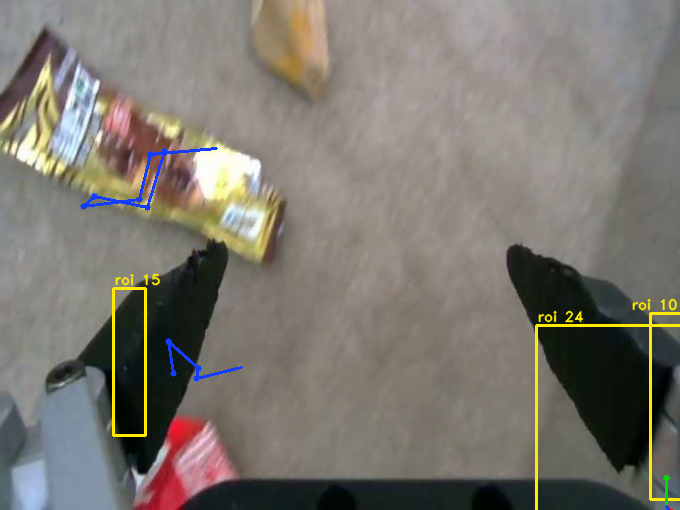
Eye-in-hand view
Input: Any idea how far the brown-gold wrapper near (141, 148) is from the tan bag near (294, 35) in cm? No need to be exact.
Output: 14 centimeters.
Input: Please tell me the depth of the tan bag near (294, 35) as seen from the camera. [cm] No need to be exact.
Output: 30 centimeters.
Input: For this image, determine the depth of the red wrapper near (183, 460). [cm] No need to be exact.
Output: 20 centimeters.
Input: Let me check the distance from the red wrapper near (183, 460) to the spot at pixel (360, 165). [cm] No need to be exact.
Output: 23 centimeters.
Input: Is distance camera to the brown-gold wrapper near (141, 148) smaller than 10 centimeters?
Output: No.
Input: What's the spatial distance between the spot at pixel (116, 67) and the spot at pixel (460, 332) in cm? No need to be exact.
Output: 34 centimeters.
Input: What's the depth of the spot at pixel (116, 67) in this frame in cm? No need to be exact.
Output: 29 centimeters.
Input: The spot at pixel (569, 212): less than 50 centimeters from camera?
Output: Yes.
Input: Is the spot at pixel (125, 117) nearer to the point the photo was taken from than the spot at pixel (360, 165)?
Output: Yes.
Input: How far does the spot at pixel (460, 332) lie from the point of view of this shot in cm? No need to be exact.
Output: 30 centimeters.
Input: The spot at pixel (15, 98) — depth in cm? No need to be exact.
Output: 24 centimeters.
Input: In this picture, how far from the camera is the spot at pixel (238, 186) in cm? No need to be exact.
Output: 27 centimeters.
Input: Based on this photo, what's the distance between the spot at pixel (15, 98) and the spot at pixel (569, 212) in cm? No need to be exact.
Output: 50 centimeters.
